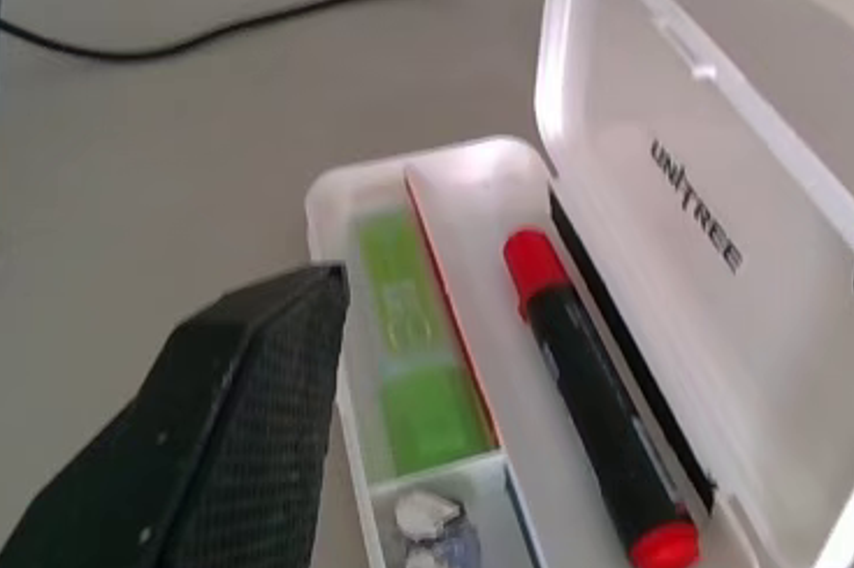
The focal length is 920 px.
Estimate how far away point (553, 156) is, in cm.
31.8
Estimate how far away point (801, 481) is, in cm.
19.8
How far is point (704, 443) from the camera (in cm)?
23.3
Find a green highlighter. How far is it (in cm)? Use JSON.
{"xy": [430, 397], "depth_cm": 25.3}
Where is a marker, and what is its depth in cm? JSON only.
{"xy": [662, 541], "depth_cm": 21.4}
